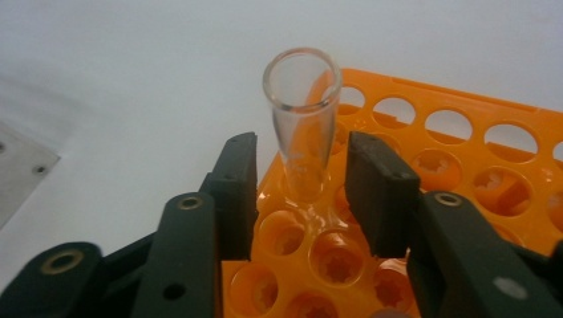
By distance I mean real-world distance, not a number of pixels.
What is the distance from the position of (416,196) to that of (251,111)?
14.9cm

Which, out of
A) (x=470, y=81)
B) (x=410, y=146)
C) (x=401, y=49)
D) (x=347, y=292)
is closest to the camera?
(x=347, y=292)

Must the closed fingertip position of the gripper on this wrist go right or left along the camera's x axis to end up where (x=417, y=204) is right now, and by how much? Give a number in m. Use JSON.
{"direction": "right", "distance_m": 0.025}

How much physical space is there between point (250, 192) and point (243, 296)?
0.04m

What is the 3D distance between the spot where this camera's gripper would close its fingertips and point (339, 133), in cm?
2.9

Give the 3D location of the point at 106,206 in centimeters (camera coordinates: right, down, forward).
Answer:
(-11.3, 3.1, 18.7)

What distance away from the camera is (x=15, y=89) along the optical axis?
26.4cm

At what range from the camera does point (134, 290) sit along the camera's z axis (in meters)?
0.06

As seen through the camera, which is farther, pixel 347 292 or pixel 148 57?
pixel 148 57

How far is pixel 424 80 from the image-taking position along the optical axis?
0.19 metres

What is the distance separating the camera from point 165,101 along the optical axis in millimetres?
223

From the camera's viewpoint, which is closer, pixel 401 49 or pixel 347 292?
pixel 347 292

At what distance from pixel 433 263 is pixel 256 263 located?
0.06 m

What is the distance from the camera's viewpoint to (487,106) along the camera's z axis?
12.0cm

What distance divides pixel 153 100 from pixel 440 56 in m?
0.21

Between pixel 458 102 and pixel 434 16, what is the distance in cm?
13.0

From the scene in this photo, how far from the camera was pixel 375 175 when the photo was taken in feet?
0.25

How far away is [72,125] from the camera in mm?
229

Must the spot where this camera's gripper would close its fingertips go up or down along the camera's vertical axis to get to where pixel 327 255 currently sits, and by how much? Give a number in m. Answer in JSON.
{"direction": "down", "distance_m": 0.028}

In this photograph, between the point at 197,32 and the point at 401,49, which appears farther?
the point at 197,32

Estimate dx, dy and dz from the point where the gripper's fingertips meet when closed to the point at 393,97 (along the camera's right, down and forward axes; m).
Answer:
(0.043, -0.035, 0.019)

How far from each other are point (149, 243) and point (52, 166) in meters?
0.20

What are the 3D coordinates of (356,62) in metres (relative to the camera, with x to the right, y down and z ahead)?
(0.054, -0.069, 0.207)

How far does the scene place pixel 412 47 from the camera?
205mm

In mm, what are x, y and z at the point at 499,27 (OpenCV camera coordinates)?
(152, -92, 199)

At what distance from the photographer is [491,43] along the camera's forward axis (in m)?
0.19

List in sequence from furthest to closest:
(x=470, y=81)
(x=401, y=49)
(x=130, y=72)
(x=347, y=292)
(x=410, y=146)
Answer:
(x=130, y=72), (x=401, y=49), (x=470, y=81), (x=410, y=146), (x=347, y=292)
